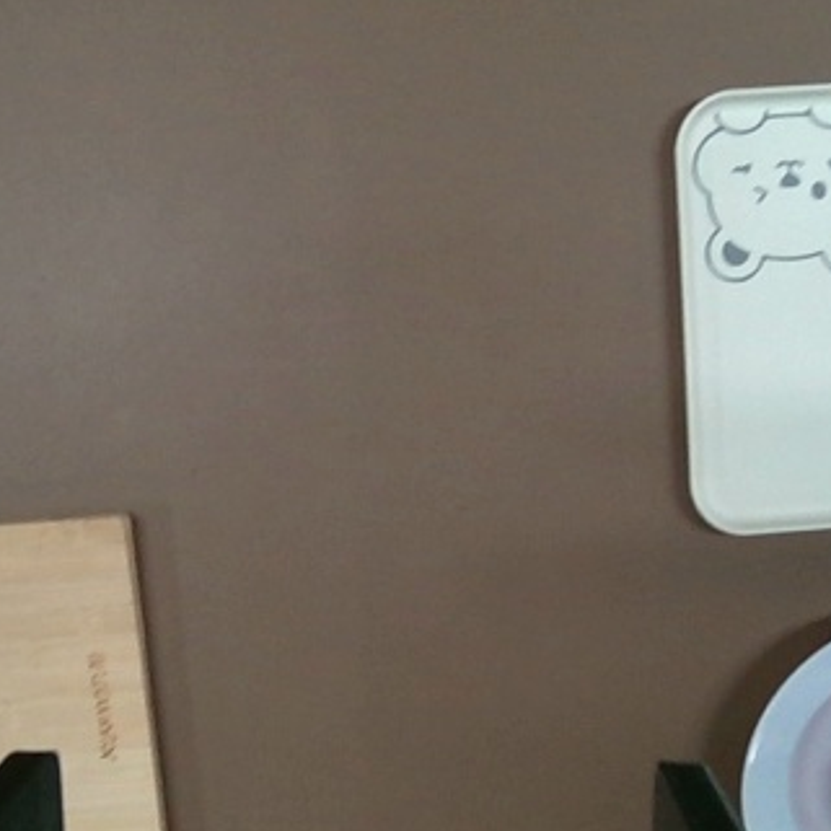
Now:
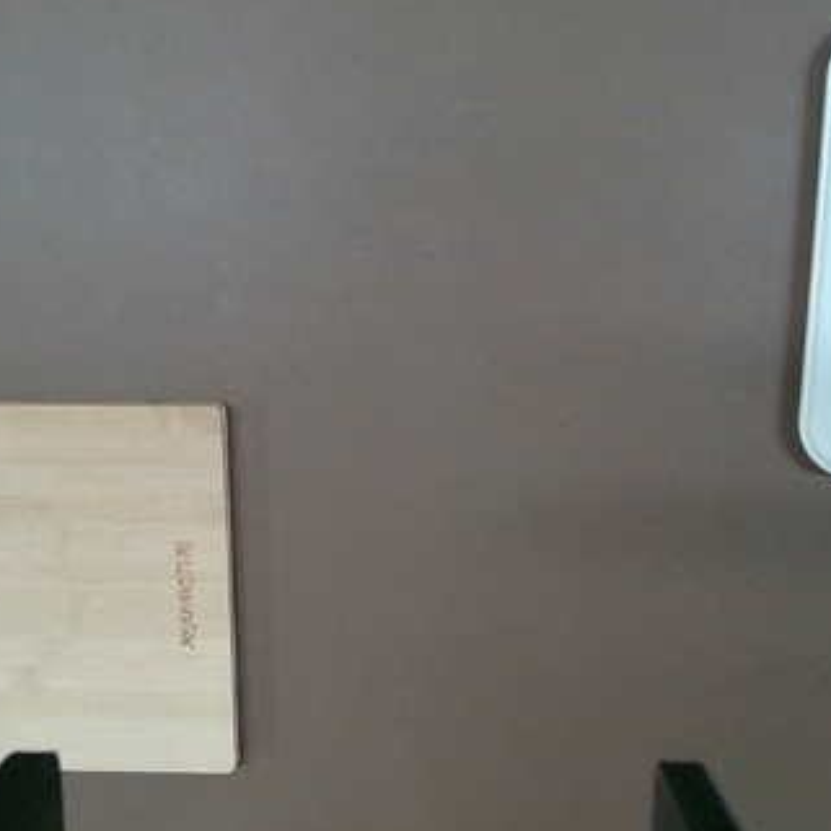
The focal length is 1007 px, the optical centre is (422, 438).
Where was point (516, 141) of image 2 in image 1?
[388, 238]
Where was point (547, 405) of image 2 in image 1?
[443, 488]
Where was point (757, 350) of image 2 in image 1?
[642, 418]
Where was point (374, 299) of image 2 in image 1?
[265, 400]
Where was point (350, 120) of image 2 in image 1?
[227, 232]
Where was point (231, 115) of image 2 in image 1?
[113, 236]
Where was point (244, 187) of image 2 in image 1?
[131, 304]
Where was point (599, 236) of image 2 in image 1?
[477, 322]
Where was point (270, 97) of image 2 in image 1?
[149, 216]
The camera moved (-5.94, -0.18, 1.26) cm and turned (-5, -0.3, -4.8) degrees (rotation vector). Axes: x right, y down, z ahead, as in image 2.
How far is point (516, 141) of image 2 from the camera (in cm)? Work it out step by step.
Match in image 1: (388, 238)
Lens distortion: small
With the camera's turn undone = (388, 238) rotated by (5, 0.3, 4.8) degrees = (414, 143)
Shift in x = 414 - 516 = -102 px
Pixels from centre = 414 - 422 = -8 px
Depth = (focal length * move right - pixels from centre * move ahead) / shift = (1007 * (-5.94) - (-8) * 1.26) / (-102) = (-5981.58 - (-10.08)) / (-102) = -5971.5 / (-102) = 58.5 cm
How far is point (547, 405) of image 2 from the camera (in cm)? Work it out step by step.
Match in image 1: (443, 488)
Lens distortion: small
With the camera's turn undone = (443, 488) rotated by (5, 0.3, 4.8) degrees = (448, 402)
Shift in x = 448 - 547 = -99 px
Pixels from centre = 448 - 422 = 26 px
Depth = (focal length * move right - pixels from centre * move ahead) / shift = (1007 * (-5.94) - 26 * 1.26) / (-99) = (-5981.58 - 32.76) / (-99) = -6014.34 / (-99) = 60.8 cm
